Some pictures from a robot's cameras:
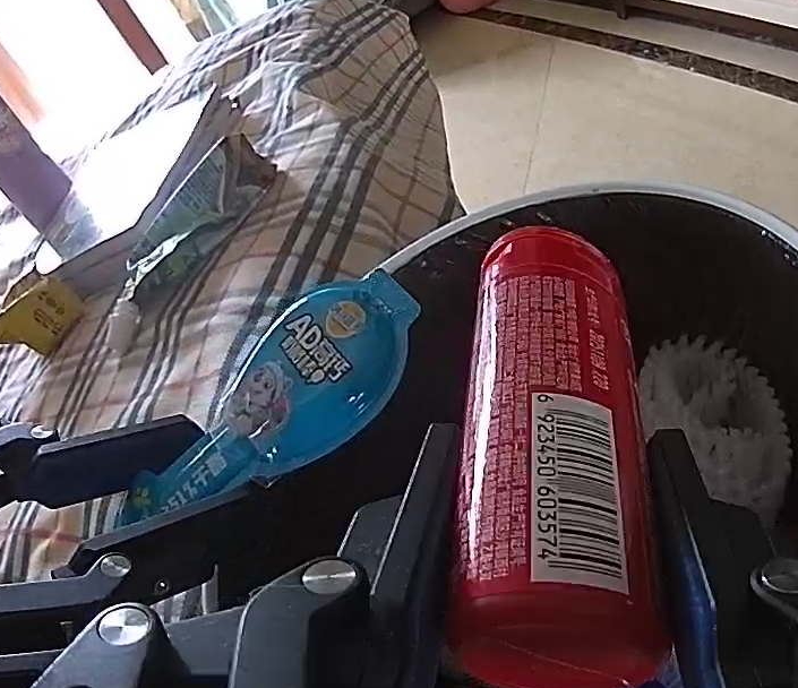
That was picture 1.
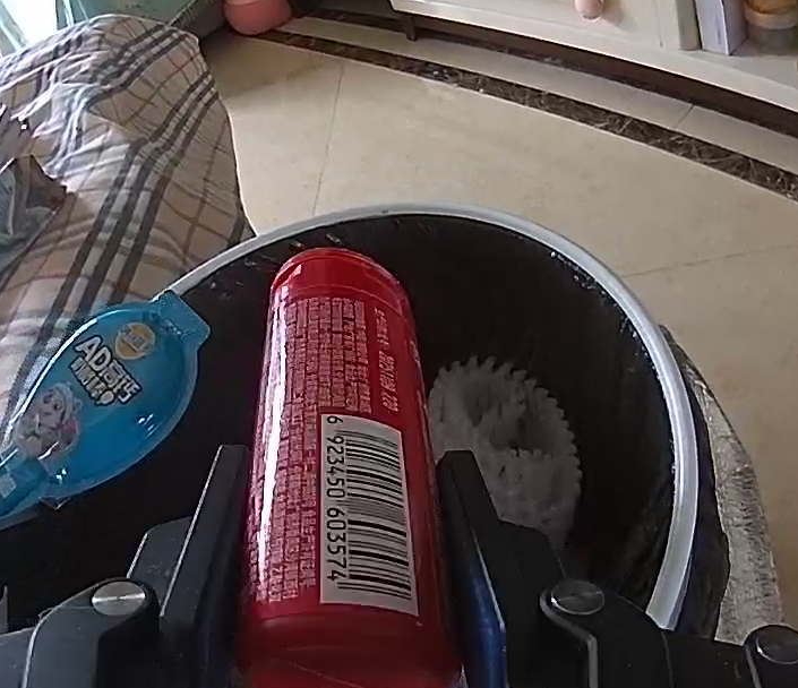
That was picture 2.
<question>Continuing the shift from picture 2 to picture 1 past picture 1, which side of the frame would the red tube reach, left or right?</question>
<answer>right</answer>
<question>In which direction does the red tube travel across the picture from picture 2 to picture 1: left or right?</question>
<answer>right</answer>
